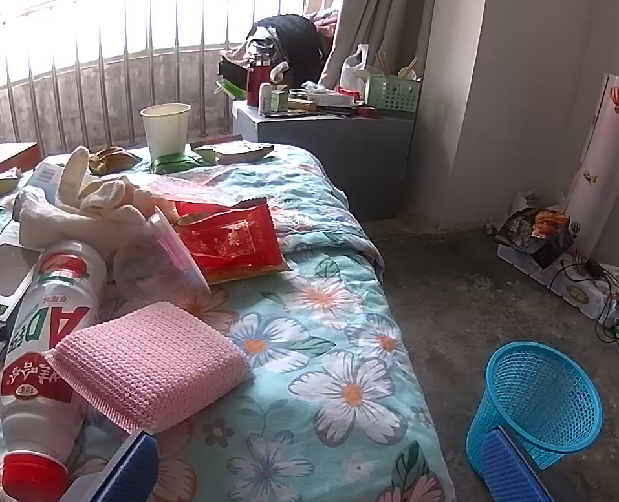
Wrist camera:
Q: Judge whether the point at (459, 271) lies more than 1.8 feet away from the camera.
A: Yes
Q: Can you tell if the point at (139, 267) is closer to the camera than the point at (449, 253)?
A: Yes
Q: Am I right that the point at (528, 197) is closer to the camera than the point at (275, 314), or not?
A: No
Q: How far off is the point at (350, 91) from whoever took this picture? Give it in feet. Roughly is fine. Reply in plain English.
A: Measured from the camera, the point at (350, 91) is 5 feet away.
Q: Say the depth of the point at (411, 71). Give it in feet. Roughly is fine. Reply in plain English.
A: The point at (411, 71) has a depth from the camera of 4 feet.
Q: I'd like to know the distance between the point at (350, 91) and the point at (528, 197). Give it in feet. Roughly is fine. Reply in plain English.
A: From the point at (350, 91) to the point at (528, 197) it is 3 feet.
Q: Please estimate how far the point at (411, 71) lies from the point at (449, 253). Give it in feet. Roughly is fine. Reply in plain English.
A: The direct distance between the point at (411, 71) and the point at (449, 253) works out to 2 feet.
